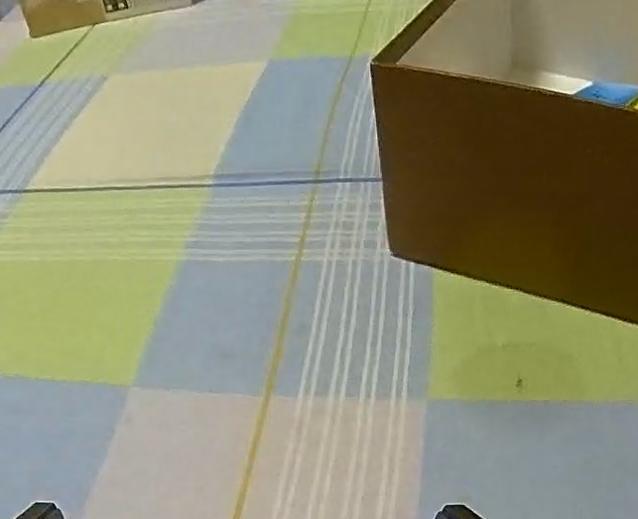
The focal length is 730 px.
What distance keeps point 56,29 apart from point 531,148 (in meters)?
0.587

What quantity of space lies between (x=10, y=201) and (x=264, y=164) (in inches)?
7.35

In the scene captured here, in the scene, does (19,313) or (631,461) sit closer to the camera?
(631,461)

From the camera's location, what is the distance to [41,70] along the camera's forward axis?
669mm

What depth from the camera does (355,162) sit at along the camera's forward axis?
487 millimetres

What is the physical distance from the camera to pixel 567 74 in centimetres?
54.0

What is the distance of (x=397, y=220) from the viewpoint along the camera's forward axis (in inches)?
15.49

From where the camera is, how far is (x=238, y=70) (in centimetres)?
60.9

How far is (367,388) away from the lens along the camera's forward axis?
34.3 cm

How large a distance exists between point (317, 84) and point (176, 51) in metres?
0.160

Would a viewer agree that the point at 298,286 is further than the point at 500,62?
No

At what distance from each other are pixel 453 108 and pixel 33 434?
0.255 meters

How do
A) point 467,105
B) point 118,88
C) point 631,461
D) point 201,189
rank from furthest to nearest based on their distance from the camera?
1. point 118,88
2. point 201,189
3. point 467,105
4. point 631,461

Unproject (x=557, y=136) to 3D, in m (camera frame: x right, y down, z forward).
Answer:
(0.104, -0.055, 0.311)

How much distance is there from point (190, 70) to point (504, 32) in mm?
265

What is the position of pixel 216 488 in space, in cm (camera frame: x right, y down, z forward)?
(-4.4, 9.9, 30.9)

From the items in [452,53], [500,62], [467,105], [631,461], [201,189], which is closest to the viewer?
[631,461]

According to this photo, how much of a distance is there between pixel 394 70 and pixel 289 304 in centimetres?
13.6

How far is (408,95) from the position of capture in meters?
0.338

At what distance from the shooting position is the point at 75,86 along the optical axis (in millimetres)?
632

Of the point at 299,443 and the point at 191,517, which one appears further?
the point at 299,443

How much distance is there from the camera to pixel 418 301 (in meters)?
0.384

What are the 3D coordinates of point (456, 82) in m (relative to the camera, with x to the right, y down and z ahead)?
(0.061, -0.079, 0.320)
